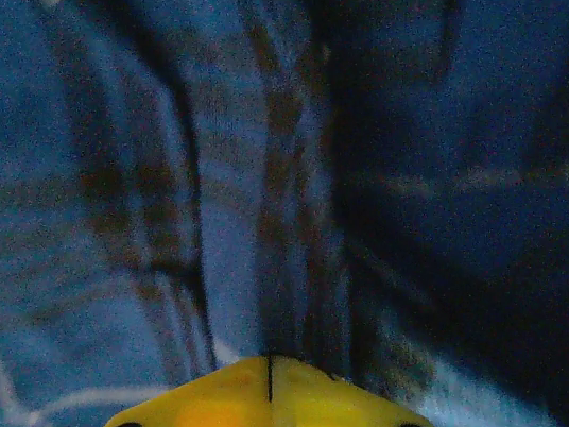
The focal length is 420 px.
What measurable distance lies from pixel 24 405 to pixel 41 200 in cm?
7.5

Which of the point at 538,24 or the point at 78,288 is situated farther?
the point at 78,288

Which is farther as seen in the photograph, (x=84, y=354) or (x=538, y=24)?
(x=84, y=354)

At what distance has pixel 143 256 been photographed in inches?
4.55

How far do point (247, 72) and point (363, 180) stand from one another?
0.116 ft

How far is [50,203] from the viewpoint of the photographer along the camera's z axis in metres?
0.108

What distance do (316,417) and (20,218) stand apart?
0.303ft

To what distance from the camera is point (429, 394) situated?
10.1 cm

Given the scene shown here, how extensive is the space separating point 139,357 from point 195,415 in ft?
0.223

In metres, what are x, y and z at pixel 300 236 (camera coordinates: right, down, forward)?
(0.004, 0.005, 0.099)

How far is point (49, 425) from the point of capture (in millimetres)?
135

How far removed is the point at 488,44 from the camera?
85 mm

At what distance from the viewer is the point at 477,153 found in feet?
0.300

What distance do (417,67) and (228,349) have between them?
0.077 meters

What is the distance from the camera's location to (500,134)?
0.090 metres

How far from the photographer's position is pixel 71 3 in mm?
94

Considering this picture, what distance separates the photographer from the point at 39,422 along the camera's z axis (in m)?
0.134

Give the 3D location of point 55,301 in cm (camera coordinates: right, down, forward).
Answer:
(-6.9, 2.6, 12.0)

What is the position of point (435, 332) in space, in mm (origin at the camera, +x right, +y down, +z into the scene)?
(36, 29, 101)

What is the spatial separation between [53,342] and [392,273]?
0.343 ft
